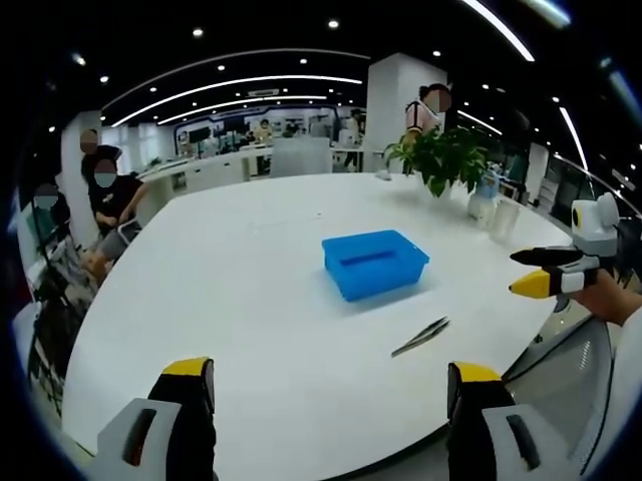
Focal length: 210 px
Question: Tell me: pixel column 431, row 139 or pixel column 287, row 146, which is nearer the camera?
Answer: pixel column 431, row 139

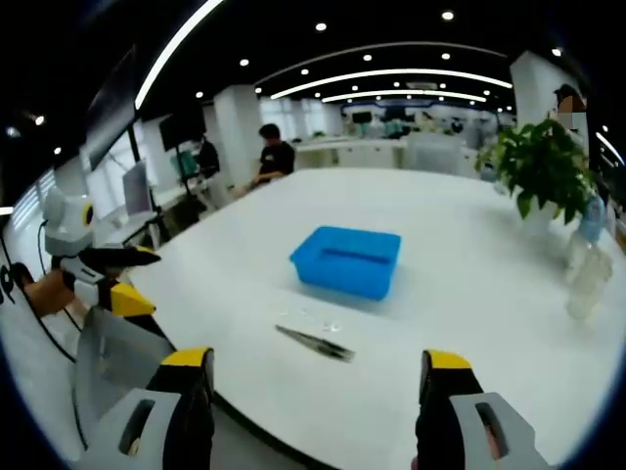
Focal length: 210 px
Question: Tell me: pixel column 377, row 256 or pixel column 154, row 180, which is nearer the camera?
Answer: pixel column 377, row 256

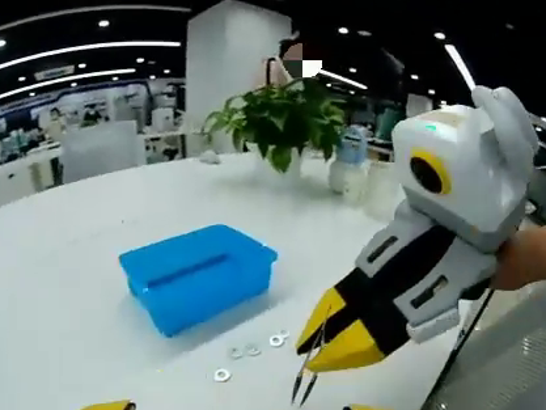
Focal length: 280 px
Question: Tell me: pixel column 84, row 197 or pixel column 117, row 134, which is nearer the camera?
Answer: pixel column 84, row 197

